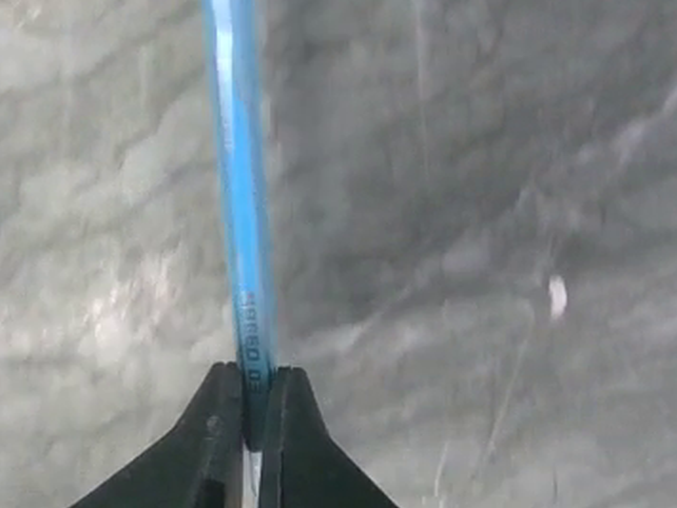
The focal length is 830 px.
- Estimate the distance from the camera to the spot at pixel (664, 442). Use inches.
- 6.9 inches.
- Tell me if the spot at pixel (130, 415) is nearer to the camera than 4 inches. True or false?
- False.
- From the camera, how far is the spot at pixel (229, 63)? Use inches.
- 5.4 inches.
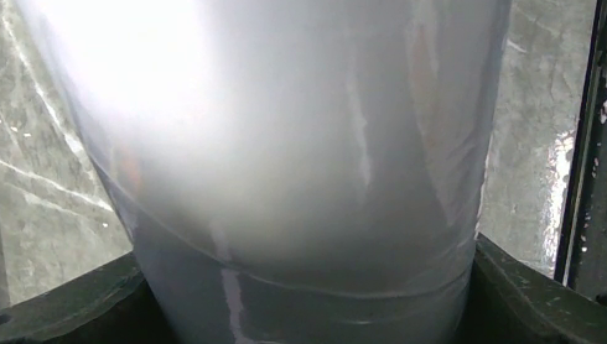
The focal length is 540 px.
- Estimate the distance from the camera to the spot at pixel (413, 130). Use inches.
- 2.5 inches.
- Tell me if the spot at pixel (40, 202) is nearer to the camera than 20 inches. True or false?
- True.
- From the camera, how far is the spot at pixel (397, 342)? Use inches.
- 3.3 inches.
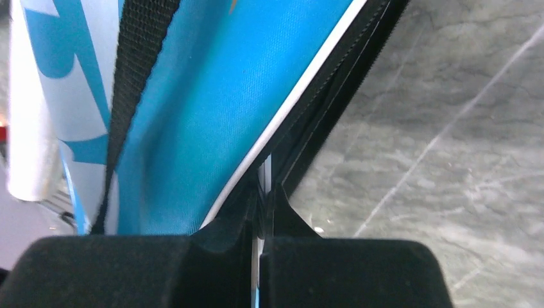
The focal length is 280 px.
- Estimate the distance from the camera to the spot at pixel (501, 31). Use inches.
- 5.0 inches.
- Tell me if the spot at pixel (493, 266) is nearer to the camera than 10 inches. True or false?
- True.
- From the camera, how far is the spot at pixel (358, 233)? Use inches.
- 8.7 inches.
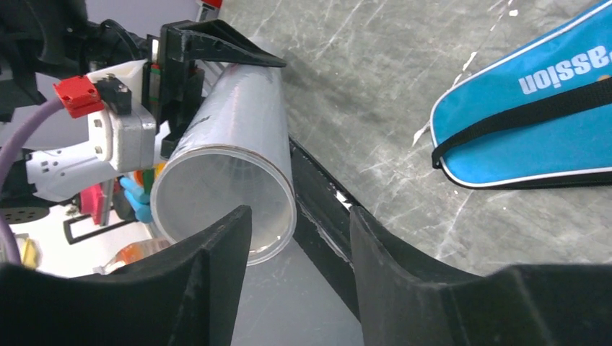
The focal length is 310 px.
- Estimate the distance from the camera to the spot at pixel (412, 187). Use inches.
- 14.1 inches.
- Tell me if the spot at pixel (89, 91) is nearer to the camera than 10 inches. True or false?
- True.
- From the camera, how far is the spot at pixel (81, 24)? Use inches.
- 9.6 inches.
